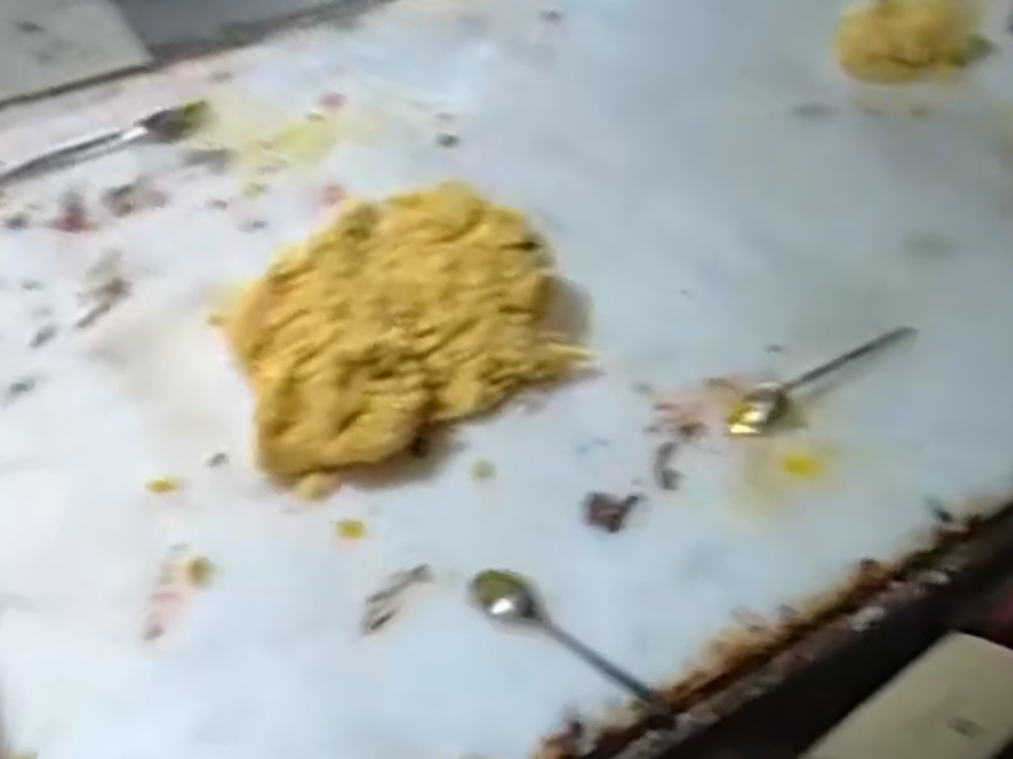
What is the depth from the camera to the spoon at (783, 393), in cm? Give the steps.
Edges: (737, 436), (902, 325)
Real span across the line of sight ≈ 13.9 cm
Span in the image = √((902 - 737)² + (436 - 325)²) = 199 px
Focal length ≈ 1090 px
Depth = focal length × real span / span in the image = 1090 × 13.9 / 199 = 76.1 cm
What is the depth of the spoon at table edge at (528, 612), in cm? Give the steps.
Edges: (468, 585), (668, 704)
Real span across the line of sight ≈ 13.2 cm
Span in the image = √((668 - 468)² + (704 - 585)²) = 233 px
Depth = focal length × real span / span in the image = 1090 × 13.2 / 233 = 61.8 cm
